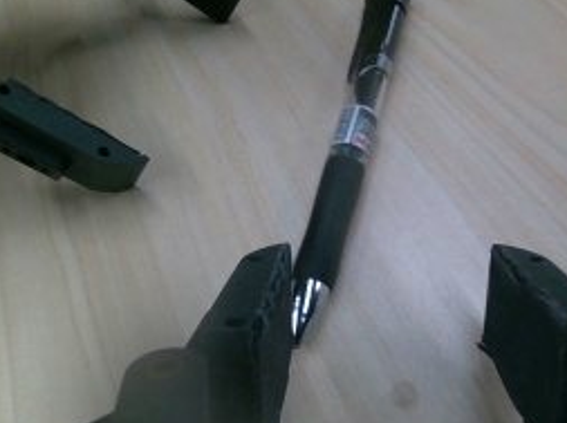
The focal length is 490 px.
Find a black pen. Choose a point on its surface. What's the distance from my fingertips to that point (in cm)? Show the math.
Where the fingertips would meet: at (387, 280), depth ≈ 11.2 cm
Black pen: at (330, 204), depth ≈ 13.0 cm
Ahead = object depth - fingertip depth = 13.0 - 11.2 = 1.8 cm
Right of the fingertips ≈ -1.4 cm
Down from the fingertips ≈ -1.9 cm
Total distance = √(ahead² + right² + down²) = √(1.8² + (-1.4)² + (-1.9)²) = 3.0 cm
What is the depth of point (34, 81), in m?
0.188
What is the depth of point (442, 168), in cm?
14.4
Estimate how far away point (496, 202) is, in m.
0.136
